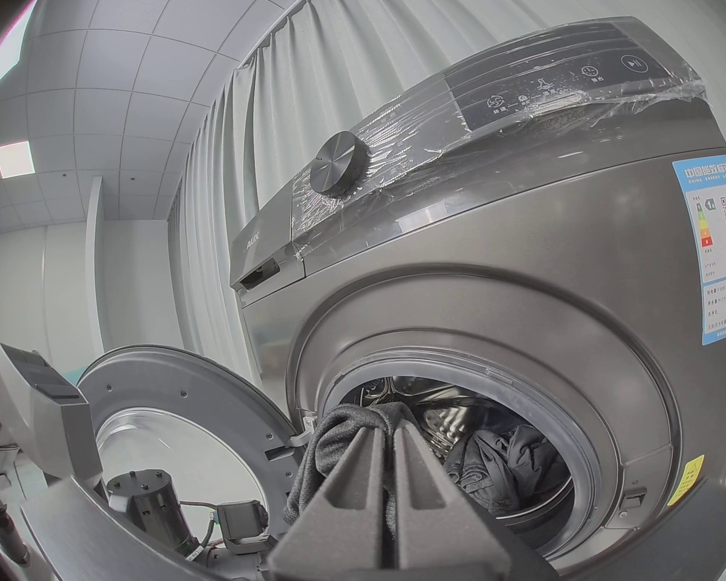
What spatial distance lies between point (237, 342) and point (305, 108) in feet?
4.475

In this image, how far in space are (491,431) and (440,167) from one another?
16.54 inches

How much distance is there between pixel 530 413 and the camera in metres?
0.121

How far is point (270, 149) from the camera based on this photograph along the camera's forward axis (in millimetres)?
1136

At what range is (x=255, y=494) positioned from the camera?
245 millimetres

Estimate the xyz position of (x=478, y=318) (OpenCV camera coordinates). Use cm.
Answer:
(7.9, 1.9, 14.6)

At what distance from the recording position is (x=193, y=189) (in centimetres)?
189.5

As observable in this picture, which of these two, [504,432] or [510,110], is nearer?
[510,110]

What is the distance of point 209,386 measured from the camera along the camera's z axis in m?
0.256

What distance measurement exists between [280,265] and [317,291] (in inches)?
2.83

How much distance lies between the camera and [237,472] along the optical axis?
246mm

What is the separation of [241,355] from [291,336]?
126.2 cm

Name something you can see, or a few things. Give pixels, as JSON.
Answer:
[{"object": "cloth", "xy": [339, 434]}]

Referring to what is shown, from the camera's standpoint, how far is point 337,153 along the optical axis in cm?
18.2

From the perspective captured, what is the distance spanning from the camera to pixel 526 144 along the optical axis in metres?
0.102

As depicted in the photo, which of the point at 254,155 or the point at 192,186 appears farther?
the point at 192,186

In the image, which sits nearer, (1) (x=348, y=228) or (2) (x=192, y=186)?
(1) (x=348, y=228)

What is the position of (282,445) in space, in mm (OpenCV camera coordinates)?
(-114, 209, 268)
